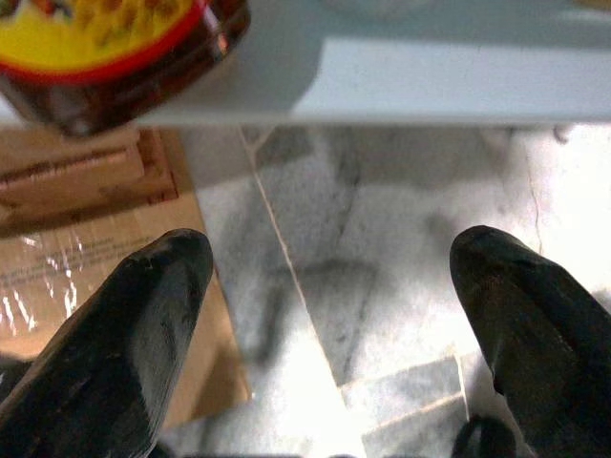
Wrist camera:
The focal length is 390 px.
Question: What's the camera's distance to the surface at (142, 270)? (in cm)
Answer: 7

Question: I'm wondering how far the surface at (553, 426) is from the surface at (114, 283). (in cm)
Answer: 8

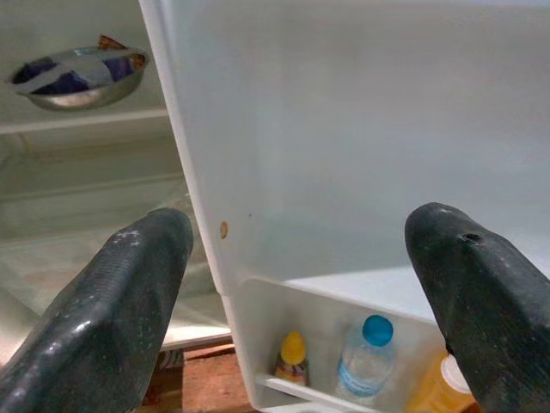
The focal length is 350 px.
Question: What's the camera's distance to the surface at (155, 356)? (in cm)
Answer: 8

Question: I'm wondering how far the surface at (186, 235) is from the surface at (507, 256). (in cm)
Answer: 8

